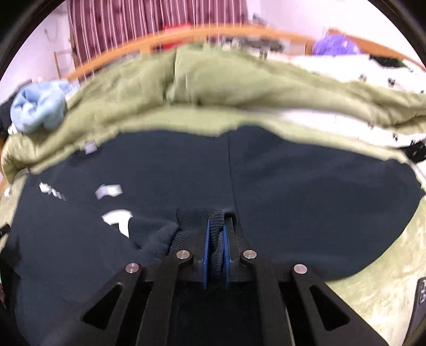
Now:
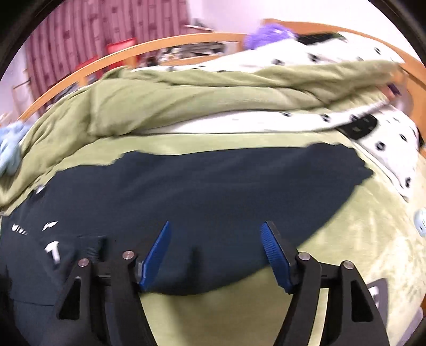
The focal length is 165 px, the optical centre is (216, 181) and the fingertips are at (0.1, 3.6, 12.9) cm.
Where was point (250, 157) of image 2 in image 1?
[356, 159]
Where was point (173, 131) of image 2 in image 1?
[275, 116]
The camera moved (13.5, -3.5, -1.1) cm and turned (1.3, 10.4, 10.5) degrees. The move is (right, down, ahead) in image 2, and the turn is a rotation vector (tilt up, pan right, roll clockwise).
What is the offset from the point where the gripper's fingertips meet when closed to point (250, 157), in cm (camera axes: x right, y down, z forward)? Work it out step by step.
In image 1: (356, 159)
Lens distortion: too large to triangulate
Estimated depth ≈ 25.9 cm
Right of the camera ≈ 5.6 cm
Down from the camera ≈ -3.9 cm
Offset = (right, down, depth) - fingertips = (5.6, -3.9, 25.9) - (0.1, 3.6, 12.9) = (5.5, -7.5, 13.0) cm
Between the fingers? no
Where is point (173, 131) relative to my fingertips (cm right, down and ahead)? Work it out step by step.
In image 1: (275, 116)
Lens distortion: too large to triangulate
Estimated depth ≈ 33.6 cm
Right of the camera ≈ -9.2 cm
Down from the camera ≈ -10.8 cm
Offset = (right, down, depth) - fingertips = (-9.2, -10.8, 33.6) - (0.1, 3.6, 12.9) = (-9.3, -14.4, 20.7) cm
Between the fingers? no
